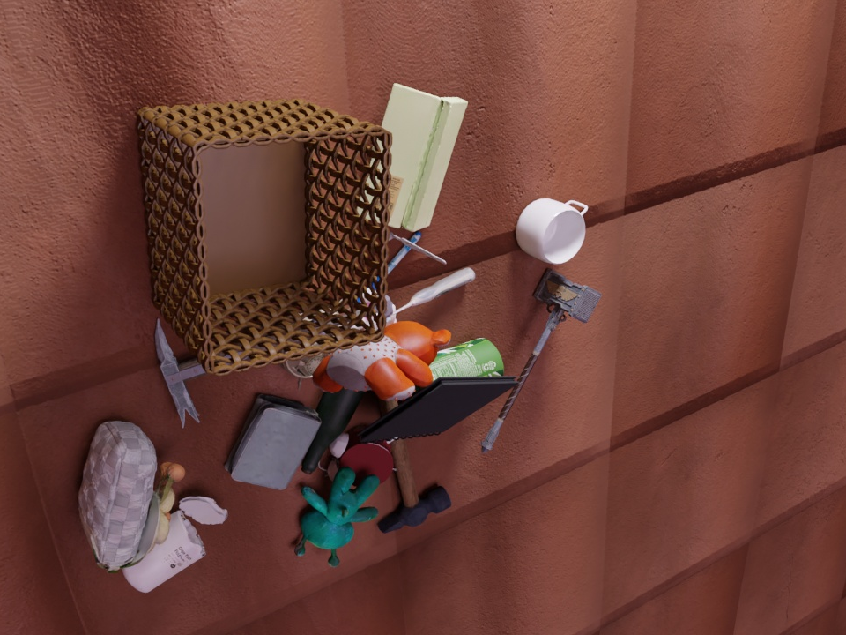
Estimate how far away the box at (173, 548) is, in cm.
112.8
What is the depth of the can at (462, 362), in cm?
126.6
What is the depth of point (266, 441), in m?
1.14
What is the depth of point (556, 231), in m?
1.23
